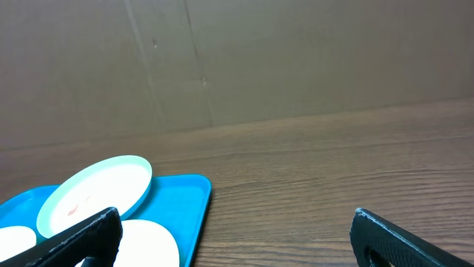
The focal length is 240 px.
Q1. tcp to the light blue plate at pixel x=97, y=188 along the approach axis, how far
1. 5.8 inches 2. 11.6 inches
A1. 2

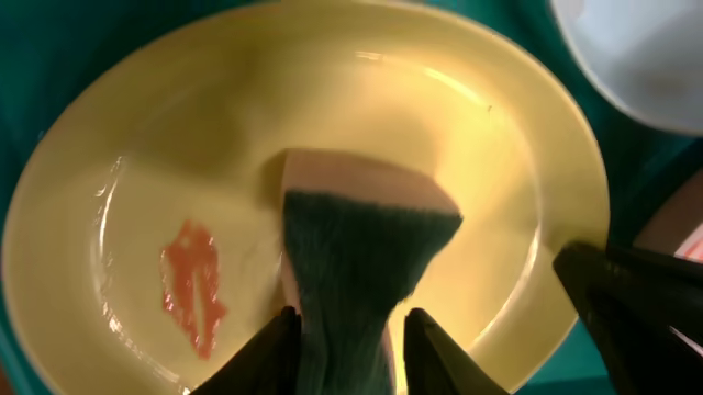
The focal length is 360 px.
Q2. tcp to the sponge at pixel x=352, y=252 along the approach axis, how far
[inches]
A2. 0.3 inches.

